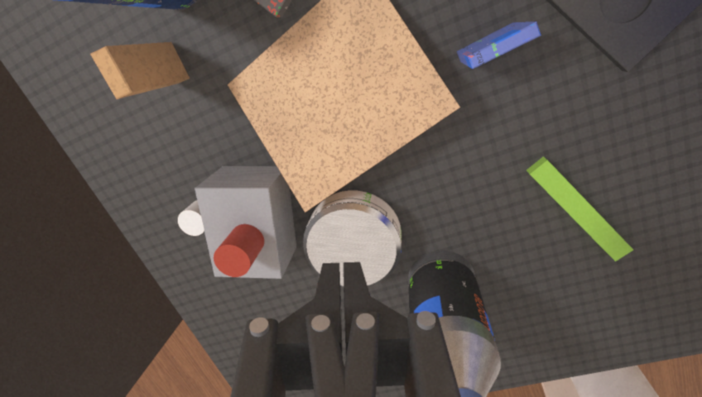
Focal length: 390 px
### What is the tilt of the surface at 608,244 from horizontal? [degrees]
0 deg

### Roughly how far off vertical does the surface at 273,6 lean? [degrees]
89 deg

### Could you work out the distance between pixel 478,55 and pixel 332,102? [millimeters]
109 mm

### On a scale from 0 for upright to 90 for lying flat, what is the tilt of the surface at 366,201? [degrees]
1 deg

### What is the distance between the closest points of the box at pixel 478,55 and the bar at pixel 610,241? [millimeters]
98 mm

